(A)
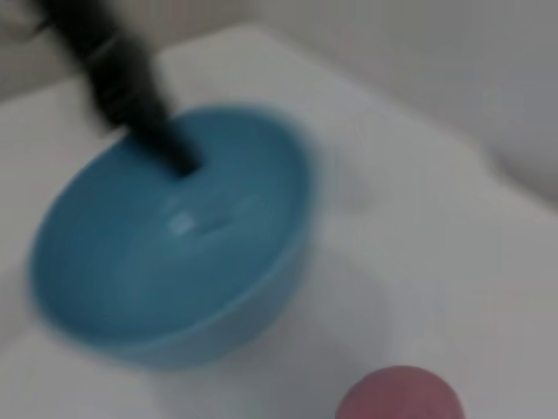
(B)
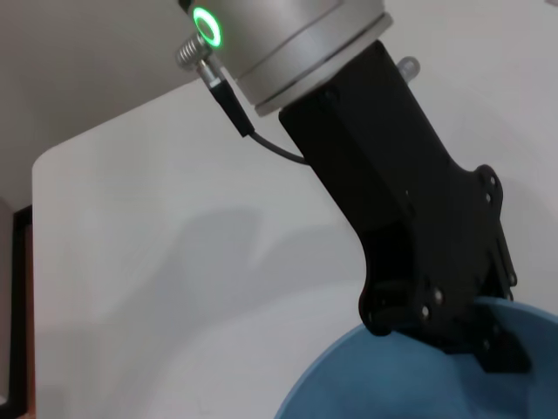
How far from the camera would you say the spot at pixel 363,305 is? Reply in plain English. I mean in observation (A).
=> Around 36.2 centimetres.
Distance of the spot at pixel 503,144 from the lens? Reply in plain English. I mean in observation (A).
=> It's 47.1 centimetres away.
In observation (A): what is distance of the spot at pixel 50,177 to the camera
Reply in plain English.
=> The spot at pixel 50,177 sits about 49.8 centimetres away.
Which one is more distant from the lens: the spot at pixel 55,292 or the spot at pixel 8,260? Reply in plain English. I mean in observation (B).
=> The spot at pixel 8,260, I'd say.
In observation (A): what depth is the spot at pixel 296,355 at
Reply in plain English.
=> The spot at pixel 296,355 sits about 33.6 centimetres away.
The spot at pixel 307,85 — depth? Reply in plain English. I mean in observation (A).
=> Depth: 59.8 centimetres.
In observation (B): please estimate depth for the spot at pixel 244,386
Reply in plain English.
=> Estimated at 36.2 centimetres.
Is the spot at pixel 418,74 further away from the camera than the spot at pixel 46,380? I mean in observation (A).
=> yes
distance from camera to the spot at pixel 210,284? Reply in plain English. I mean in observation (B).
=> It's about 43.8 centimetres away.
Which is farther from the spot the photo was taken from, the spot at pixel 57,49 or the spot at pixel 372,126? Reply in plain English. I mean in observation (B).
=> My answer is the spot at pixel 57,49.
